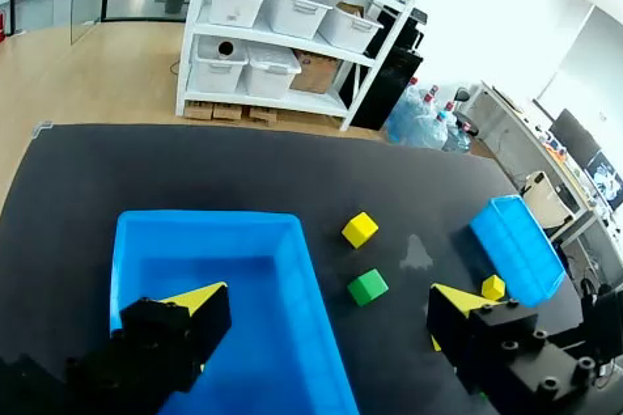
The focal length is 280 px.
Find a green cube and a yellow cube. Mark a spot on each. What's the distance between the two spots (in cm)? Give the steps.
Green cube: at (369, 286), depth ≈ 29.4 cm
Yellow cube: at (360, 228), depth ≈ 34.8 cm
Difference across the image ≈ 5.9 cm
Depth difference = 34.8 − 29.4 = 5.4 cm
Total distance = √(difference across the image² + depth difference²) = √(5.9² + 5.4²) = 8.0 cm
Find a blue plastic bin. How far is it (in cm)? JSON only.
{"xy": [515, 241], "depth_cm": 40.6}
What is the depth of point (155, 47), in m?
1.758
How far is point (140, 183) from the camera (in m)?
0.285
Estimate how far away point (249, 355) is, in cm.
21.9
